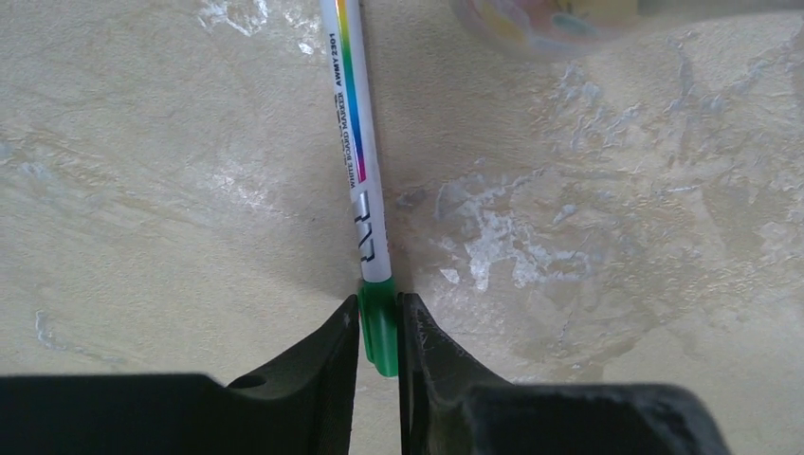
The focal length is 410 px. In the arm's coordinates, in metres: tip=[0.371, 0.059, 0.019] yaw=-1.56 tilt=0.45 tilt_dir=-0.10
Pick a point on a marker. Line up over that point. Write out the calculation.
Marker: at (377, 255)
Spot straight below the gripper: (386, 300)
Error right in the image: about -0.003 m
Error up in the image: about 0.020 m
Image right, in the arm's axes = (cos(yaw), sin(yaw)) = (cos(-1.56), sin(-1.56)) = (0.011, -1.000)
Image up, in the arm's axes = (-sin(yaw), cos(yaw)) = (1.000, 0.011)
Move = error right * image right + error up * image up = -0.003 * (0.011, -1.000) + 0.020 * (1.000, 0.011) = (0.020, 0.003) m
Target = tip + move = (0.371, 0.059) + (0.020, 0.003) = (0.391, 0.062) m
Length of the move = sqrt(0.020^2 + 0.003^2) = 0.02022 m
Lined up before moving (within 0.02 m)? 0.02022 >= 0.02, so no
